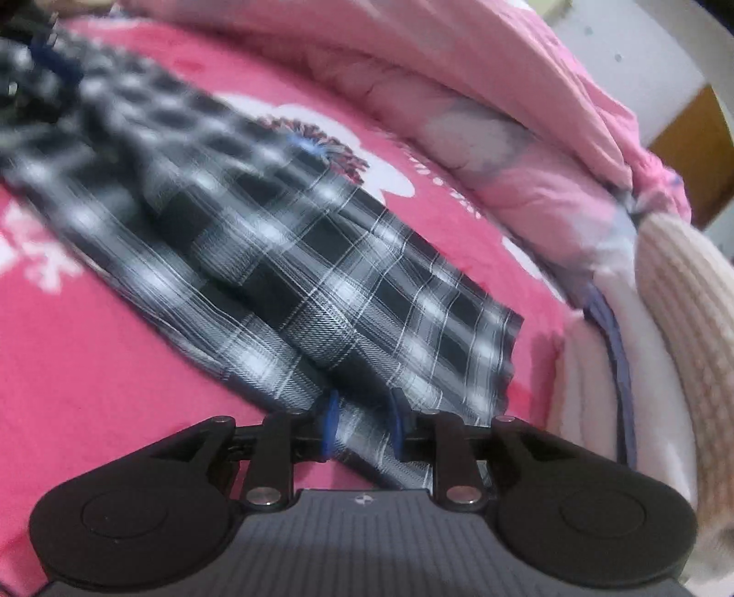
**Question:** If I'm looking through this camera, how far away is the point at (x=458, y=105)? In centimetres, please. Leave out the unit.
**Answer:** 46.0

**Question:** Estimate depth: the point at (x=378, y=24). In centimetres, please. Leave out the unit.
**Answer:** 36.1

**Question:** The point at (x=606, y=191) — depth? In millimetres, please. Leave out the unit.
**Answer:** 497

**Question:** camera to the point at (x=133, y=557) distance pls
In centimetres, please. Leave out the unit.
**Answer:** 3.3

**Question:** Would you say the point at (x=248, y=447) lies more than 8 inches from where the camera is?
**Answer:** No.

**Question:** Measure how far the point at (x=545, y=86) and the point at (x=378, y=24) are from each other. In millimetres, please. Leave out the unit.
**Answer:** 257

